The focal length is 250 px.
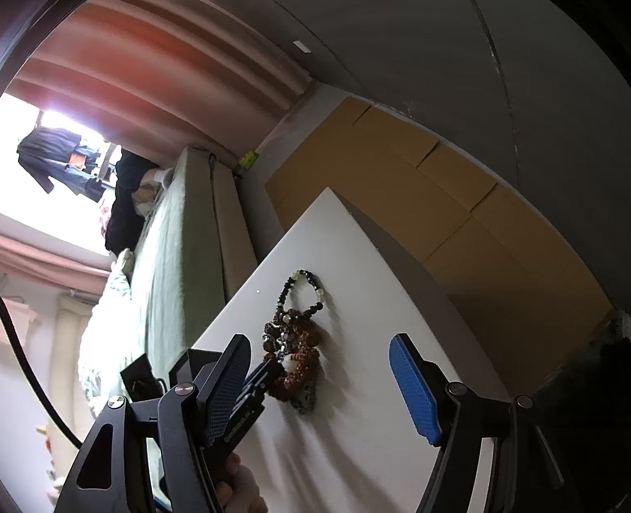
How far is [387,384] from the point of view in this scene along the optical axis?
178 millimetres

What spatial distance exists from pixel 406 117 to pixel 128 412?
1.051 meters

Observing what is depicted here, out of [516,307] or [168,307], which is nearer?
[516,307]

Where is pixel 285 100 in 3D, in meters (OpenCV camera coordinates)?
(-0.182, -0.962, 1.347)

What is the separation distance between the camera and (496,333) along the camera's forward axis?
0.443 m

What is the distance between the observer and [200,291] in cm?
64.1

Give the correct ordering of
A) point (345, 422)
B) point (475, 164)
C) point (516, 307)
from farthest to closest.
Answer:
point (475, 164), point (516, 307), point (345, 422)

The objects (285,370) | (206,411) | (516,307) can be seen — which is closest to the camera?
(206,411)

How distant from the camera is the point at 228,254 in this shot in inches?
33.77

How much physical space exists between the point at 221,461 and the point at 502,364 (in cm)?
56.5

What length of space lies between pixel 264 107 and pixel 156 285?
117.8 centimetres

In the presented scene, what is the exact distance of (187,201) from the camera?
0.910 metres

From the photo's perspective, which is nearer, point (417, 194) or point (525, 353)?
point (525, 353)

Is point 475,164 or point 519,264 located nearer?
point 519,264

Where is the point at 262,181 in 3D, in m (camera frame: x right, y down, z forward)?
(-0.296, -0.428, 1.377)

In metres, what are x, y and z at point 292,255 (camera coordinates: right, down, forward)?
(-0.027, -0.002, 0.302)

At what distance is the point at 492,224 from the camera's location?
523 mm

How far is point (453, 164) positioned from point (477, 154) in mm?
88

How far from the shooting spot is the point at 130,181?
130.1 cm

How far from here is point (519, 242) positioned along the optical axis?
1.518 feet

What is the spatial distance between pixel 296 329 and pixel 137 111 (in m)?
1.590

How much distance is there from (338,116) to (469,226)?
870 millimetres

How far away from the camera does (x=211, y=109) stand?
3.980ft
